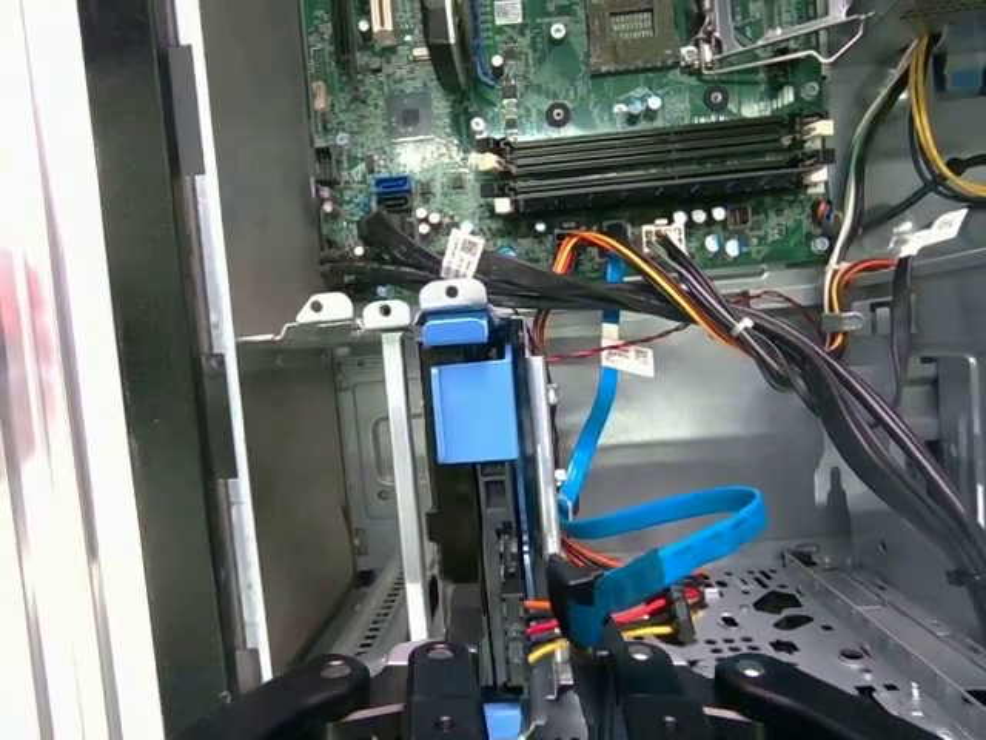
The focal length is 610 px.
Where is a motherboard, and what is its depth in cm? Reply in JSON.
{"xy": [512, 122], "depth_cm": 29.7}
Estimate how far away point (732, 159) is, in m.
0.285
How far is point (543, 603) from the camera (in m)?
0.166
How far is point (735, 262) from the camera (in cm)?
29.7
